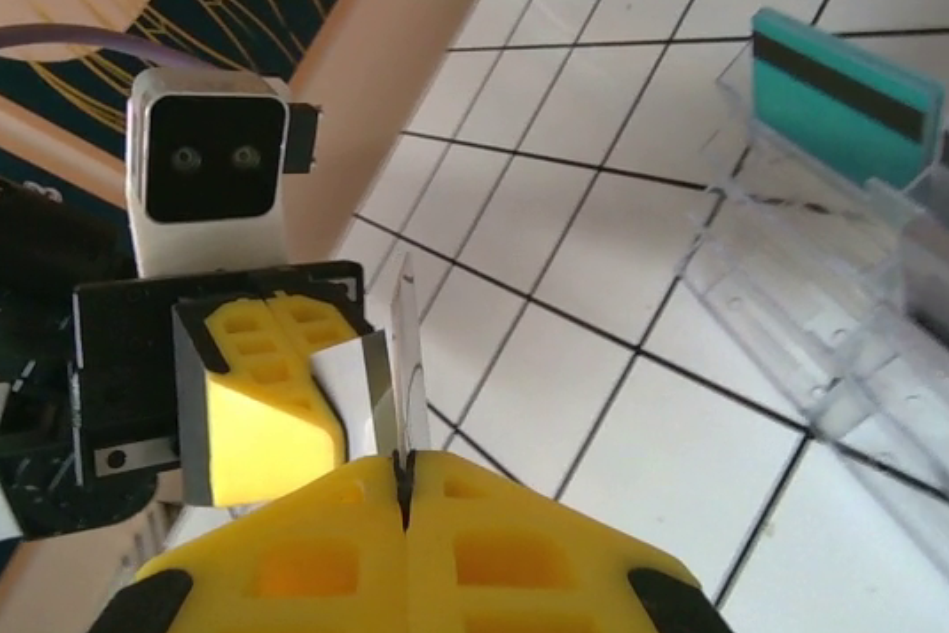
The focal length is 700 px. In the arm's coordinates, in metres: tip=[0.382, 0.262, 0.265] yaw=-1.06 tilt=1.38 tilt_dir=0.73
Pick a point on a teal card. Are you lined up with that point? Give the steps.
Teal card: pixel (841, 85)
Going straight down, the gripper lands: below the picture
Offset right in the picture ≈ 0.074 m
Offset up in the picture ≈ 0.167 m
Picture right, in the arm's axes = (cos(yaw), sin(yaw)) = (cos(-1.06), sin(-1.06)) = (0.489, -0.872)
Picture up, in the arm's axes = (-sin(yaw), cos(yaw)) = (0.872, 0.489)
Move = offset right × picture right + offset up × picture up = 0.074 × (0.489, -0.872) + 0.167 × (0.872, 0.489) = (0.182, 0.017) m
Target = tip + move = (0.382, 0.262) + (0.182, 0.017) = (0.564, 0.279) m
Length of the move = √(0.182² + 0.017²) = 0.183 m
Lined up (within 0.02 m)? 0.183 ≥ 0.02, so no
